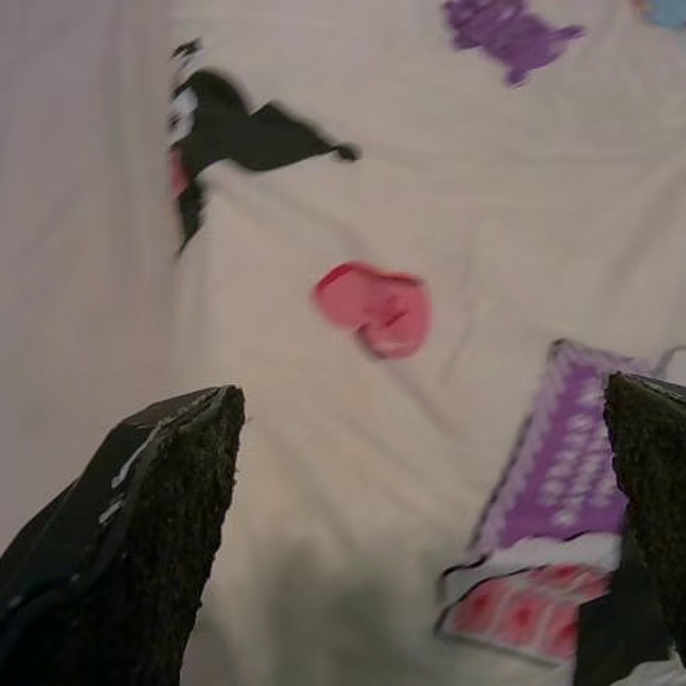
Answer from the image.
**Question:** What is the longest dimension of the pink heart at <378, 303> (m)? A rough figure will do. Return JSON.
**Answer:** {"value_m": 0.07}

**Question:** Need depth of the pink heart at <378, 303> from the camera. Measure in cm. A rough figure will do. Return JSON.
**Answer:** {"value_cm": 35}

